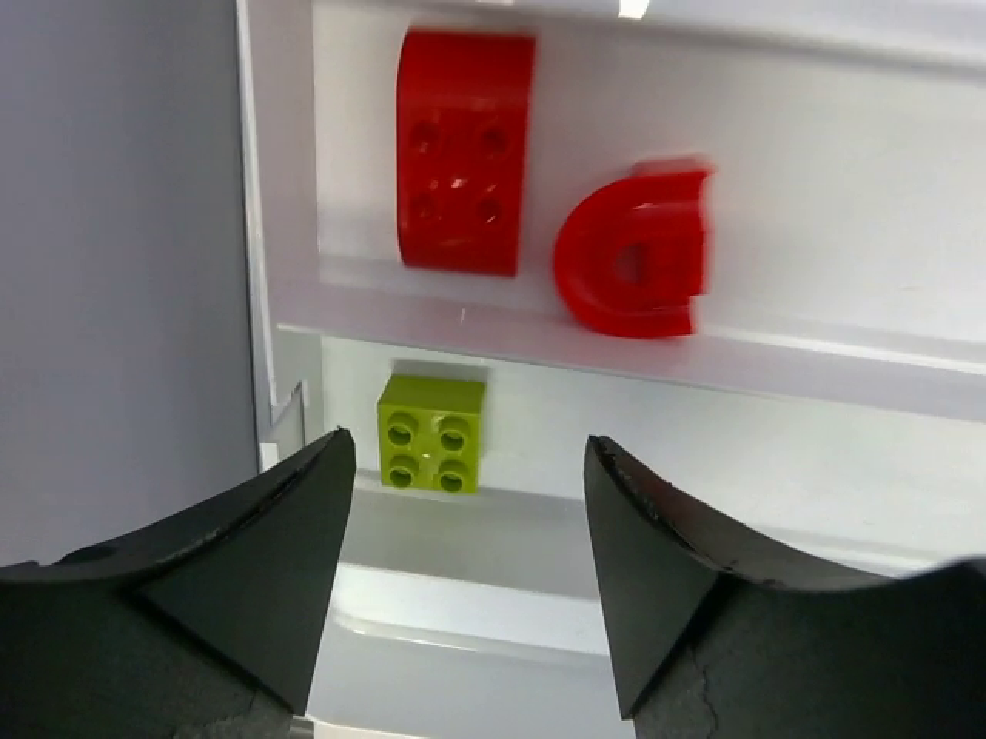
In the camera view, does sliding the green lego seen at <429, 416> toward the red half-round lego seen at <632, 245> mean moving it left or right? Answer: Right
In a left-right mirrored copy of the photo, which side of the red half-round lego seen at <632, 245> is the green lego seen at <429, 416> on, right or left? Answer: Right
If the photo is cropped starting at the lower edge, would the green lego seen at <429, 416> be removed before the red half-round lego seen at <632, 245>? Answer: Yes
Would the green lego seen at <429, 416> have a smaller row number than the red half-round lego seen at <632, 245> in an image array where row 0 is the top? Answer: No
